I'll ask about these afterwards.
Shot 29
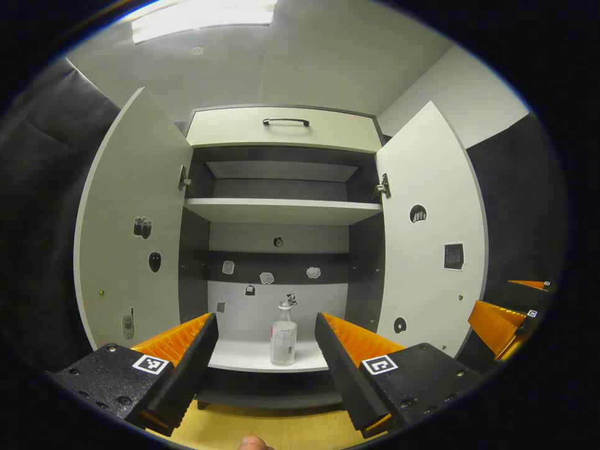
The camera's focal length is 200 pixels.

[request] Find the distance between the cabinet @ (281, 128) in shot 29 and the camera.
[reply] 43.6 cm
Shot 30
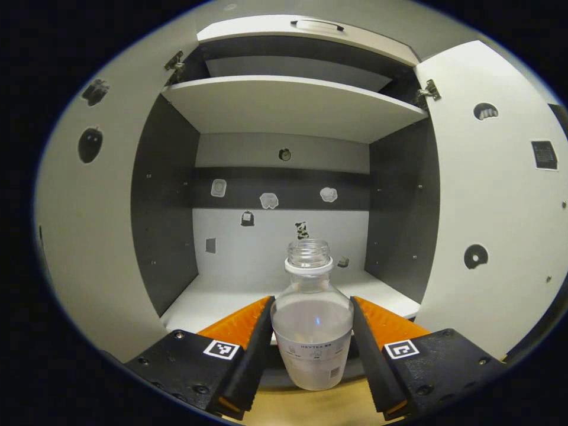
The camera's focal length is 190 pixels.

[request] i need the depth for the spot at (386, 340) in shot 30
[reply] 6.4 cm
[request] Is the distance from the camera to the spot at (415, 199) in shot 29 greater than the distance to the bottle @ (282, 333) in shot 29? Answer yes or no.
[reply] no
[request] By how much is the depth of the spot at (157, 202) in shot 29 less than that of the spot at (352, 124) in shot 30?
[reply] 9.1 cm
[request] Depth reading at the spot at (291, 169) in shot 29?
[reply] 58.7 cm
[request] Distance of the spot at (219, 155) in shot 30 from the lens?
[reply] 45.4 cm
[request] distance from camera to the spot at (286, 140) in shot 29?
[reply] 43.0 cm
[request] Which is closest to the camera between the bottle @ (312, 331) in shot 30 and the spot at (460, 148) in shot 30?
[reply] the bottle @ (312, 331) in shot 30
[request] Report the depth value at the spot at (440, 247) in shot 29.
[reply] 26.5 cm
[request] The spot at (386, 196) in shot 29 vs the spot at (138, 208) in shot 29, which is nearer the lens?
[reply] the spot at (138, 208) in shot 29
